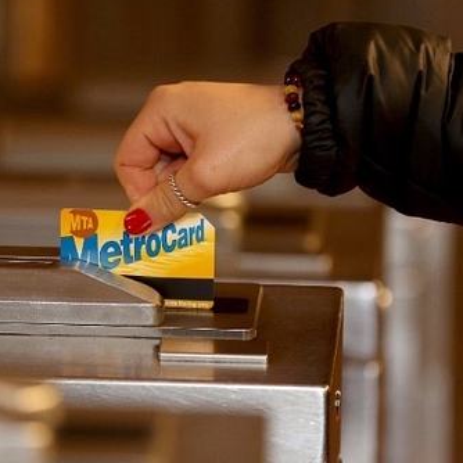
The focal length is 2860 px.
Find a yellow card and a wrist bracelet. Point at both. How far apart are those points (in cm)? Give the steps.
Yellow card: at (146, 252), depth ≈ 155.3 cm
Wrist bracelet: at (294, 97), depth ≈ 166.8 cm
Gap across the image ≈ 12.4 cm
Depth gap = 166.8 - 155.3 = 11.5 cm
Distance = √(gap across the image² + depth gap²) = √(12.4² + 11.5²) = 16.9 cm
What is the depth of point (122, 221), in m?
1.55
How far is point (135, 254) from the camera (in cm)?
155.4
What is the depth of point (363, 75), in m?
1.67
